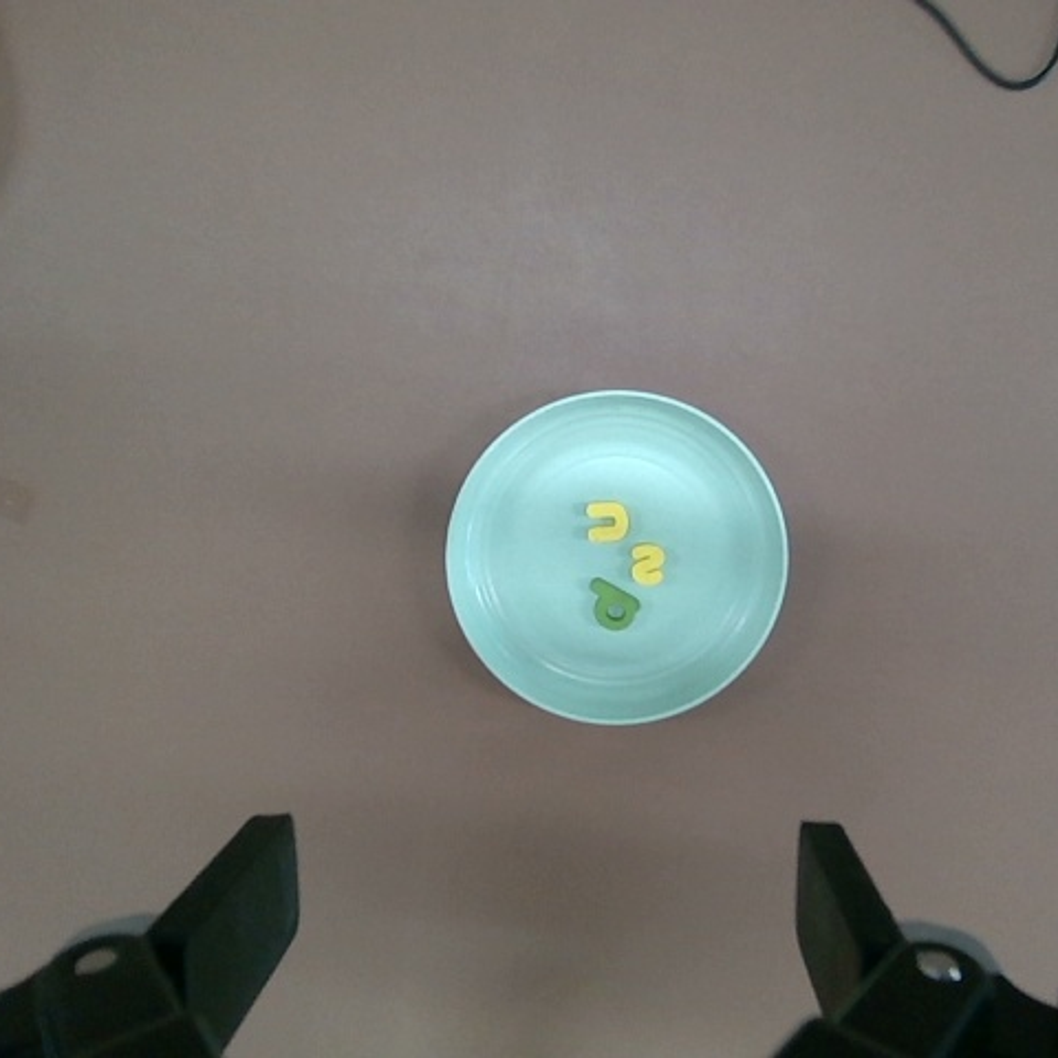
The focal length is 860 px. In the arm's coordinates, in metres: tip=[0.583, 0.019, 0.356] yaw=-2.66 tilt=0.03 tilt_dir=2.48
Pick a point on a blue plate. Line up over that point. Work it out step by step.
Blue plate: at (618, 545)
Where the gripper would land: (579, 546)
Gap right in the picture ≈ 0.022 m
Gap up in the picture ≈ 0.000 m
Picture right, in the arm's axes = (cos(yaw), sin(yaw)) = (cos(-2.66), sin(-2.66)) = (-0.886, -0.463)
Picture up, in the arm's axes = (-sin(yaw), cos(yaw)) = (0.463, -0.886)
Move = gap right * picture right + gap up * picture up = 0.022 * (-0.886, -0.463) + 0.000 * (0.463, -0.886) = (-0.019, -0.010) m
Target = tip + move = (0.583, 0.019) + (-0.019, -0.010) = (0.564, 0.009) m
Length of the move = sqrt((-0.019)^2 + (-0.010)^2) = 0.021 m
Lined up before moving (within 0.02 m)? 0.021 >= 0.02, so no
